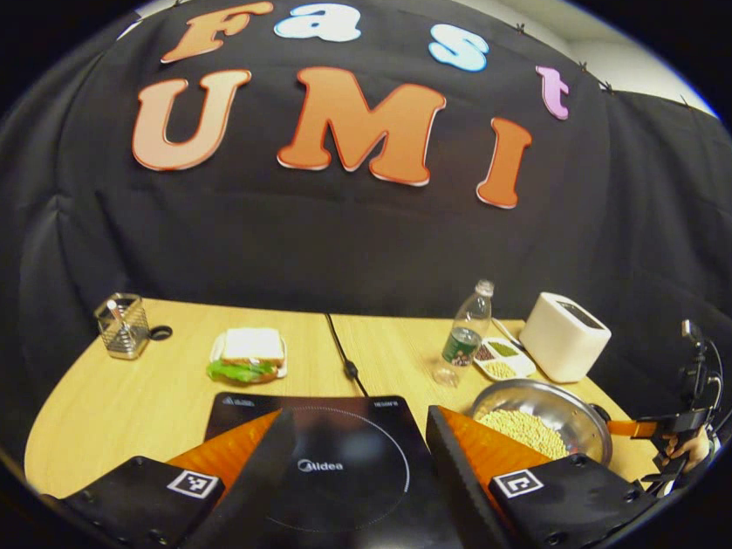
Depth of the surface at <135, 183> from the viewer (mm)? Roughly is fine.
437

Based on this photo, what's the distance between the surface at <541, 255> and the surface at <191, 466> (mm)? Roughly is fine.
833

Based on this photo, what's the distance between the surface at <159, 229> and the surface at <419, 310> (mm)? Roughly is fine.
687

Check whether the distance from the camera to the surface at <562, 264> is below 1000mm.
Yes.

